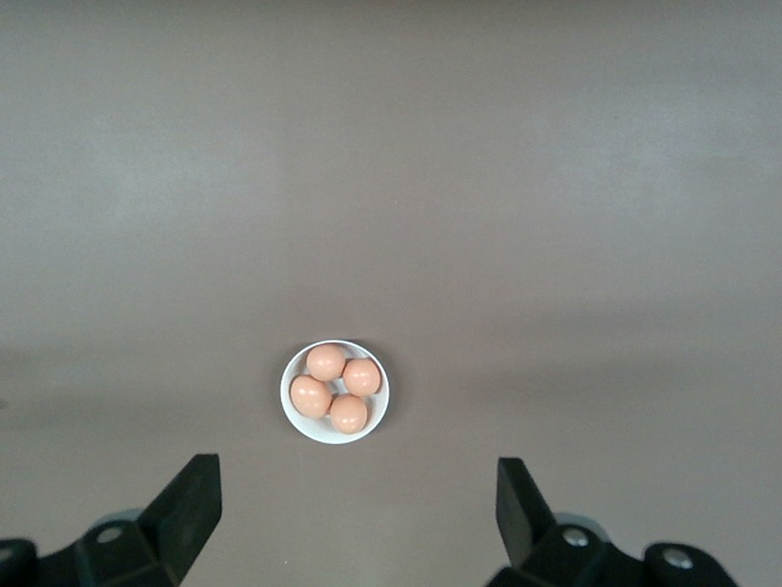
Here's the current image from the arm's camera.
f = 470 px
1. Give the straight-line distance between the bowl at (297,422) and the tool tip. Report lengths in cm. Number only.
38.3
